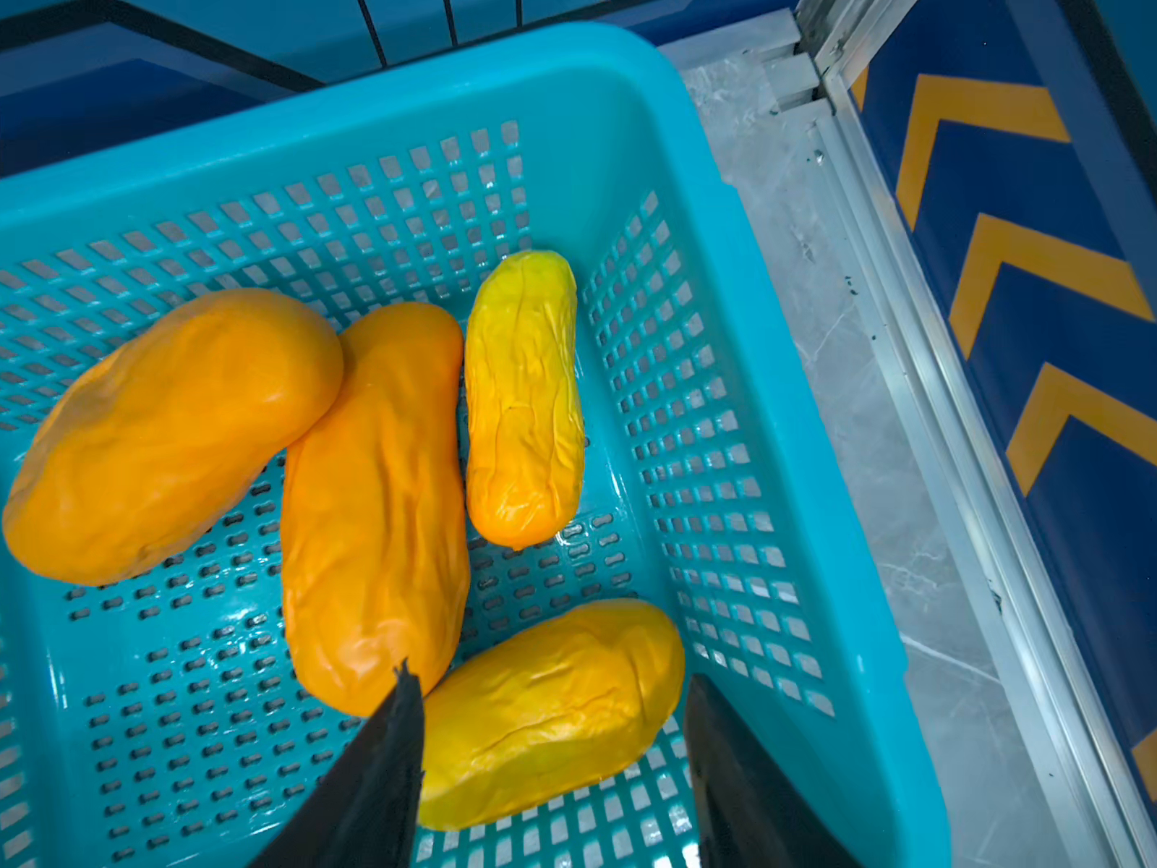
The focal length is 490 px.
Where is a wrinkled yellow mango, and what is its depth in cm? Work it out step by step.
Position in the image: (153, 444)
Endpoints: (22, 563), (305, 307)
Size in the image = sqrt((305 - 22)**2 + (563 - 307)**2) = 382 px
True size ~ 13.3 cm
Distance = focal length * true size / size in the image = 490 * 13.3 / 382 = 17.1 cm
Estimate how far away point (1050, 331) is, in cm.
25.2
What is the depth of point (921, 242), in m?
0.306
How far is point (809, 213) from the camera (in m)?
0.260
